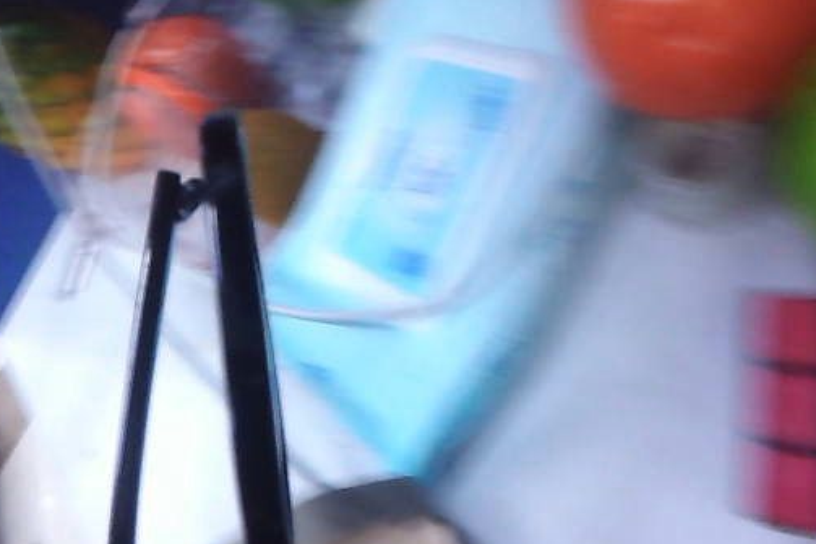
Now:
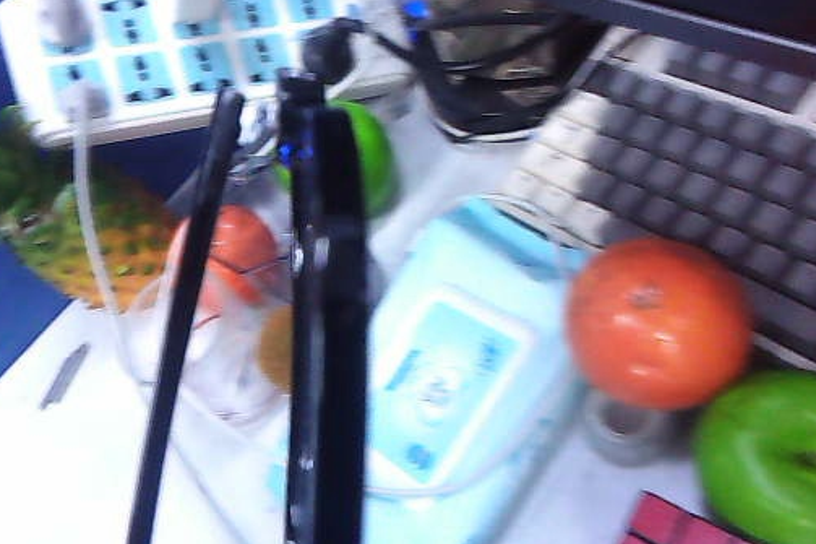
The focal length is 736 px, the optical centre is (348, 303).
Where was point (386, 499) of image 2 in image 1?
[376, 325]
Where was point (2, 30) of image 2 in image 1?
out of view
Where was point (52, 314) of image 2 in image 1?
[62, 198]
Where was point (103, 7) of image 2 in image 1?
out of view
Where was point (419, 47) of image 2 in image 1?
out of view
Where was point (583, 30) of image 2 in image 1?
out of view
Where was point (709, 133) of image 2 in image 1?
out of view
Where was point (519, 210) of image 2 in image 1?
out of view
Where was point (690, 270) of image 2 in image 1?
out of view
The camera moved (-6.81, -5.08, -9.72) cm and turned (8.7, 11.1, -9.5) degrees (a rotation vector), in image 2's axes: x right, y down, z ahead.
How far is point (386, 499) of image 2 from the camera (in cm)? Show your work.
In image 1: (376, 325)
Lens distortion: small
Corrected for the turn = (376, 325) rotated by (-8.7, -11.1, 9.5) degrees = (218, 431)
Disparity in x = 218 - 386 = -168 px
Pixels from centre = 218 - 348 = -130 px
Depth = (focal length · move right - pixels from centre · move ahead) / disparity = (736 · (-6.81) - (-130) · (-9.72)) / (-168) = (-5012.16 - 1263.6) / (-168) = -6275.76 / (-168) = 37.4 cm
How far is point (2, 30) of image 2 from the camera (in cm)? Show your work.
In image 1: out of view, so can't triangulate
Estimated depth ≈ 48.3 cm
